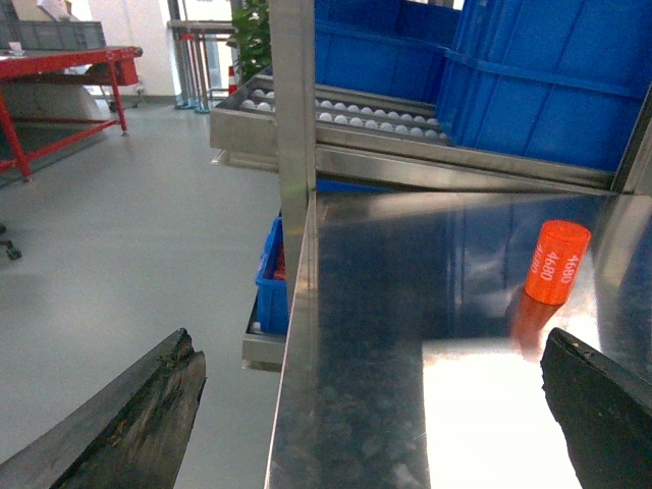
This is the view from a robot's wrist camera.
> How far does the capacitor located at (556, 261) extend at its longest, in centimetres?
9.4 cm
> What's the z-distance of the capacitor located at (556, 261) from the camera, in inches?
17.0 in
